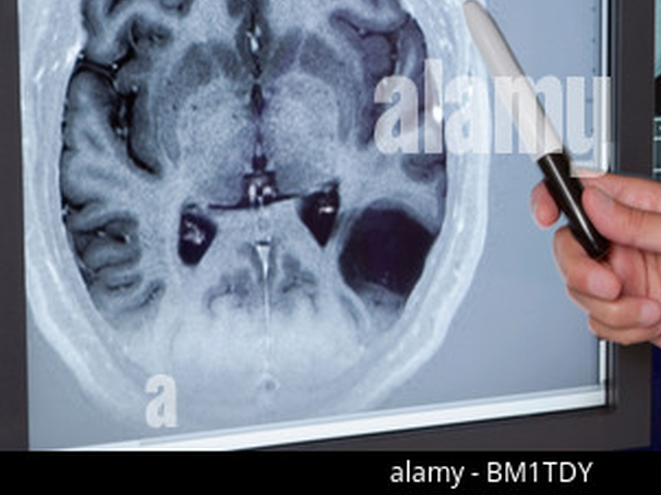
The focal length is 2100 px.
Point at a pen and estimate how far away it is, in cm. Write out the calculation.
Location: (535, 128)
Edges: (469, 1), (600, 257)
Size in pixels = sqrt((600 - 469)**2 + (257 - 1)**2) = 288 px
Actual size ~ 13.5 cm
Distance = focal length * actual size / size in pixels = 2100 * 13.5 / 288 = 98.4 cm
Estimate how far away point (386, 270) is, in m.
1.025
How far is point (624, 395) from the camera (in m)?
1.067
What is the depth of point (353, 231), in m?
1.015
